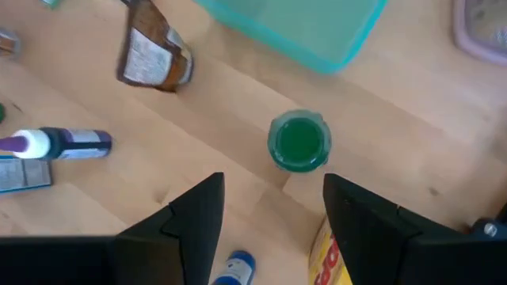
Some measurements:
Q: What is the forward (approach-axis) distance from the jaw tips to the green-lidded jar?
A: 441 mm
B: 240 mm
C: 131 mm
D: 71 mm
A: D
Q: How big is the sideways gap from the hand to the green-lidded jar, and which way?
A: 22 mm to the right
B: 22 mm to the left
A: A
